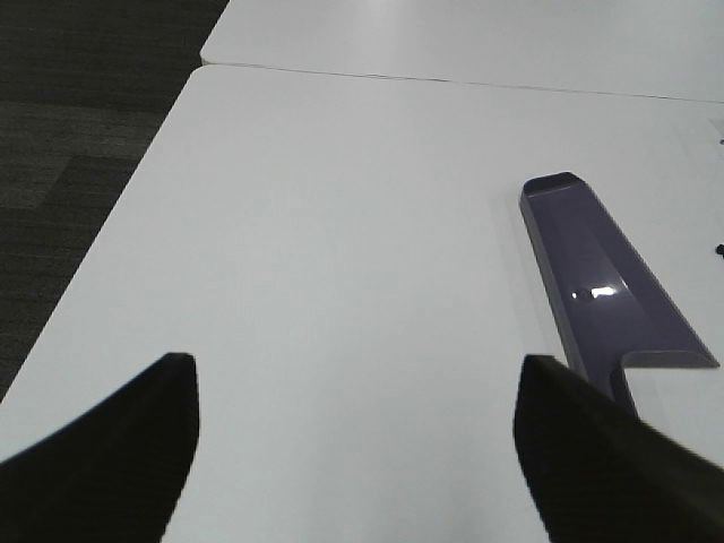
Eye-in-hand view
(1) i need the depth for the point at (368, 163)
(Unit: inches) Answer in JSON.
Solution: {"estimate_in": 21.4}
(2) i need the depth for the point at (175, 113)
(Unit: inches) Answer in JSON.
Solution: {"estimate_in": 23.1}
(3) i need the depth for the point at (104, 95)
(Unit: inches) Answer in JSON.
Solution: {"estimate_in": 73.7}
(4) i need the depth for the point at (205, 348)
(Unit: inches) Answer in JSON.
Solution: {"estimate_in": 15.9}
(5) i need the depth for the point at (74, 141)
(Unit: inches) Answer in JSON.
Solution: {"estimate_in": 67.2}
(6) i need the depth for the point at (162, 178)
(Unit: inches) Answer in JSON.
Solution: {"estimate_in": 20.5}
